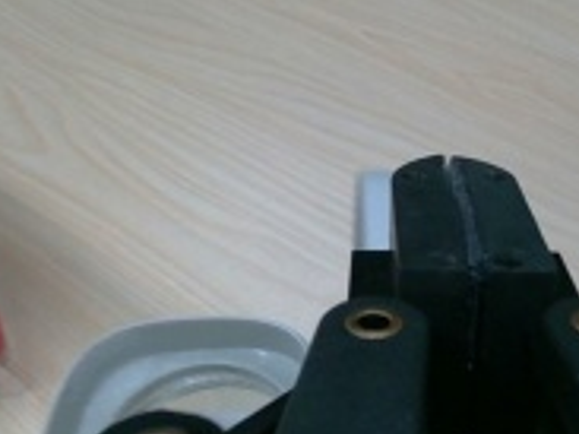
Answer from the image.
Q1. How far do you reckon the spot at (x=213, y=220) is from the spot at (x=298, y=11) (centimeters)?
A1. 18.3 centimeters

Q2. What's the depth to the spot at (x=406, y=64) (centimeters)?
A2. 42.3 centimeters

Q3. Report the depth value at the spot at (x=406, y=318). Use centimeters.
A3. 7.3 centimeters

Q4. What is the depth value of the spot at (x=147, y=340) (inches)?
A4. 8.4 inches

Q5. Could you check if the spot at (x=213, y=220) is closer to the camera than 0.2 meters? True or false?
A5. False

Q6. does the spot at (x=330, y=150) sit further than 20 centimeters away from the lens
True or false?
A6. True

